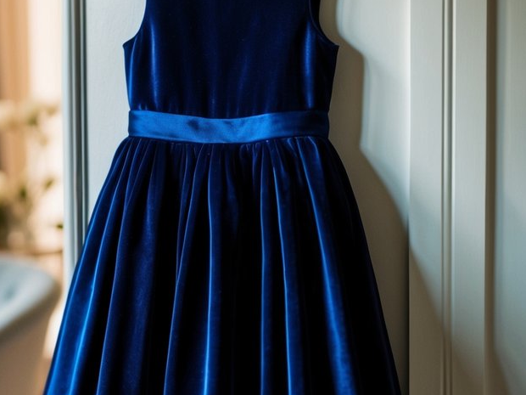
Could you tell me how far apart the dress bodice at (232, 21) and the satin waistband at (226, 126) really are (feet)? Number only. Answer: 0.5
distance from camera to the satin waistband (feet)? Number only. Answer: 4.8
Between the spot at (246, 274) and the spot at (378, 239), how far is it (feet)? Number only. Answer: 0.7
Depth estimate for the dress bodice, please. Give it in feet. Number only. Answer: 4.9
